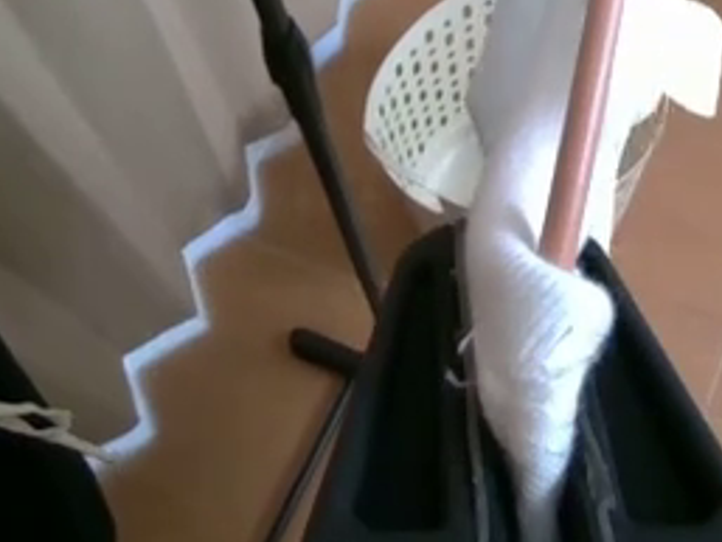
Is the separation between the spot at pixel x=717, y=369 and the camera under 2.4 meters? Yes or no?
Yes.
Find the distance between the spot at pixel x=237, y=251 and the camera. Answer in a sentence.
I'd say 1.48 meters.
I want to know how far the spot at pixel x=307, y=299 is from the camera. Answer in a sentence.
Its depth is about 1.42 meters.
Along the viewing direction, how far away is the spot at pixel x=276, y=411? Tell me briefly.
Roughly 1.35 meters from the viewpoint.
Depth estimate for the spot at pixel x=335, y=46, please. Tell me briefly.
1.57 meters from the camera.
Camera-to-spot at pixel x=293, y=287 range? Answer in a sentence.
It's roughly 1.44 meters from the lens.
